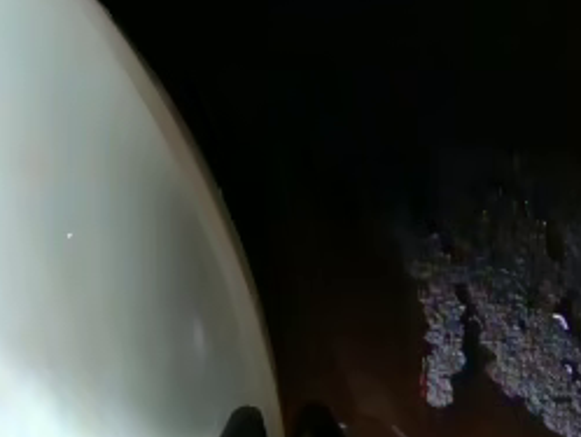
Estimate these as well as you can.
The spot at pixel (127,342) has a depth from the camera of 10.9 centimeters.
The depth of the spot at pixel (248,325) is 10.4 centimeters.
The spot at pixel (127,342) and the spot at pixel (66,417) are 1.7 centimeters apart.
The depth of the spot at pixel (66,417) is 11.4 centimeters.
